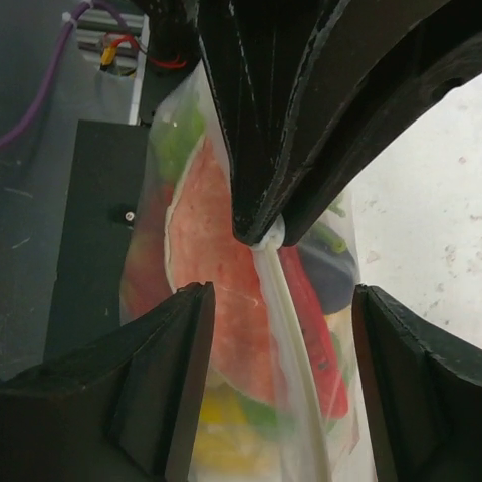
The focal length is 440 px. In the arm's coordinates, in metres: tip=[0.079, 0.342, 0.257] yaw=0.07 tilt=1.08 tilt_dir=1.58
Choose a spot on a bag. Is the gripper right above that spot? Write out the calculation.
Bag: pixel (310, 421)
Going straight down, the gripper lands at: (282, 293)
Error right in the image ≈ 0.011 m
Error up in the image ≈ -0.043 m
Image right, in the arm's axes = (cos(yaw), sin(yaw)) = (cos(0.07), sin(0.07)) = (0.998, 0.070)
Image up, in the arm's axes = (-sin(yaw), cos(yaw)) = (-0.070, 0.998)
Move = error right × image right + error up × image up = 0.011 × (0.998, 0.070) + (-0.043) × (-0.070, 0.998) = (0.014, -0.042) m
New position = tip + move = (0.079, 0.342) + (0.014, -0.042) = (0.093, 0.300) m
Distance to move = √(0.014² + (-0.042)²) = 0.044 m
Lined up (within 0.02 m)? 0.044 ≥ 0.02, so no
